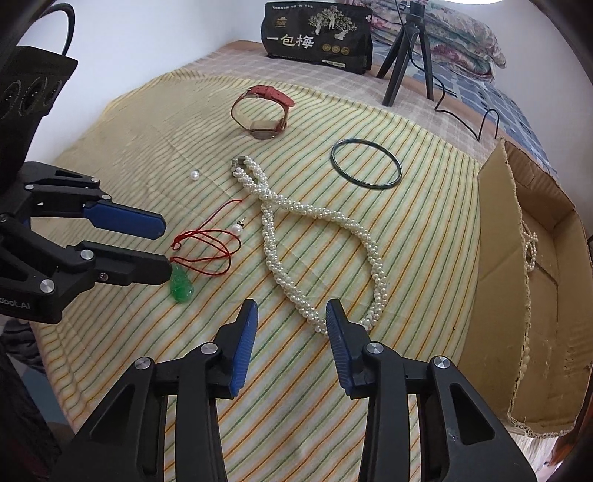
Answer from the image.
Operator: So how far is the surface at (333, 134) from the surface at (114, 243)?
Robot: roughly 23.9 cm
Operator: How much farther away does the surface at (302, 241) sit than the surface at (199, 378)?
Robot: roughly 9.6 cm
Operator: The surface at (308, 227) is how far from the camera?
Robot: roughly 16.1 cm
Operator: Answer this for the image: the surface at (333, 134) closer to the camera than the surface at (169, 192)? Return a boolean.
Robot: false
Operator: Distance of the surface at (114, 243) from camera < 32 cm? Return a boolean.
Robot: true
